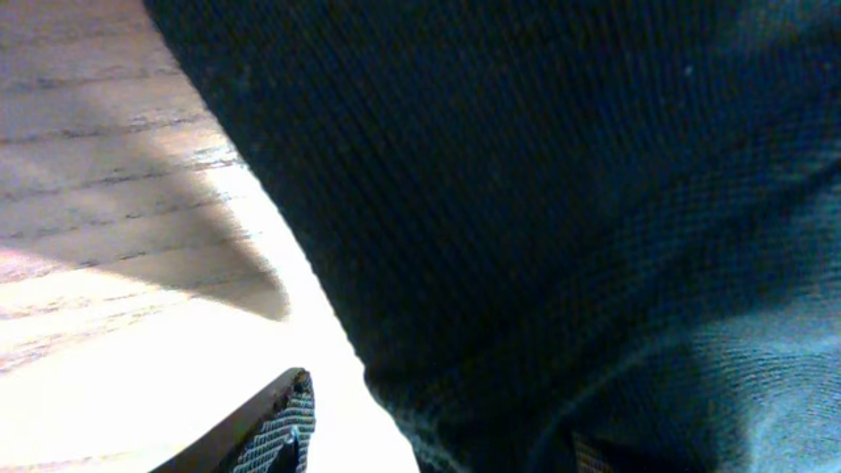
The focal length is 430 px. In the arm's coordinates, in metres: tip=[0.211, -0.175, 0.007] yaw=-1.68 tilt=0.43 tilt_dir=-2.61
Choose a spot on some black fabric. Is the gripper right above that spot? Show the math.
Black fabric: at (552, 197)
Going straight down, the gripper lands at: (419, 388)
Offset right in the image: about 0.024 m
Offset up in the image: about 0.046 m
Image right, in the arm's axes = (cos(yaw), sin(yaw)) = (cos(-1.68), sin(-1.68)) = (-0.109, -0.994)
Image up, in the arm's axes = (-sin(yaw), cos(yaw)) = (0.994, -0.109)
Move = offset right * image right + offset up * image up = 0.024 * (-0.109, -0.994) + 0.046 * (0.994, -0.109) = (0.043, -0.029) m
New position = tip + move = (0.211, -0.175) + (0.043, -0.029) = (0.254, -0.204) m
Distance to move = sqrt(0.043^2 + (-0.029)^2) = 0.052 m
Lined up (within 0.02 m)? 0.052 >= 0.02, so no
